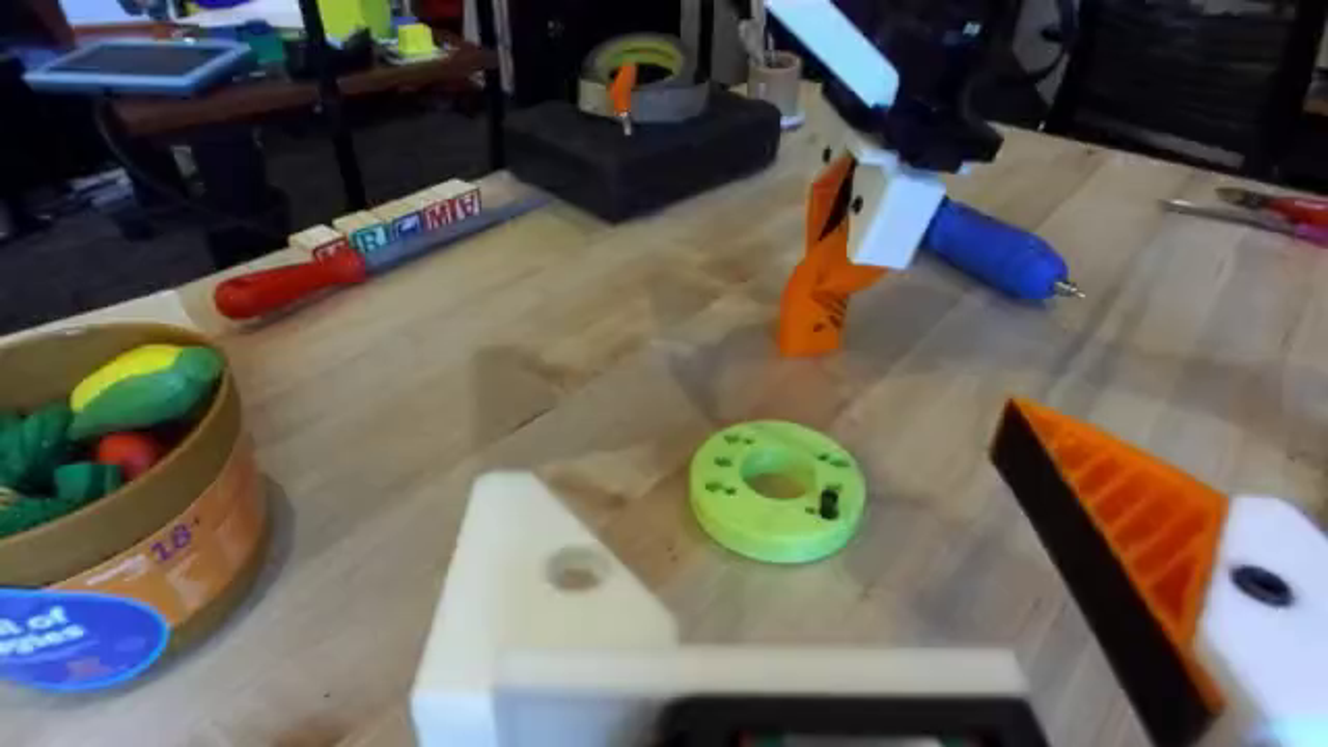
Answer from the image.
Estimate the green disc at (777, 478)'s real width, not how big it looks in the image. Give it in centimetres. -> About 8.6 cm, judging by the image.
